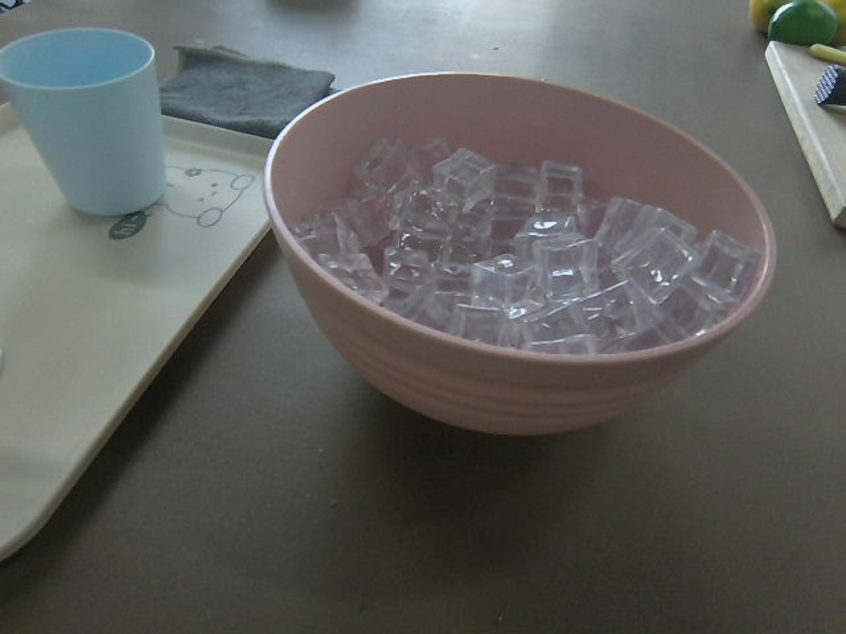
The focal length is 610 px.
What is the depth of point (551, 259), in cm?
25.6
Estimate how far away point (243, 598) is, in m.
0.21
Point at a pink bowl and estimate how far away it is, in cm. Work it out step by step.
Location: (465, 383)
Edge pixels: (271, 222), (764, 292)
Size in pixels = sqrt((764 - 271)^2 + (292 - 222)^2) = 498 px
True size: about 16.4 cm
Depth = focal length * true size / size in pixels = 610 * 16.4 / 498 = 20.1 cm
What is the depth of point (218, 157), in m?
0.44
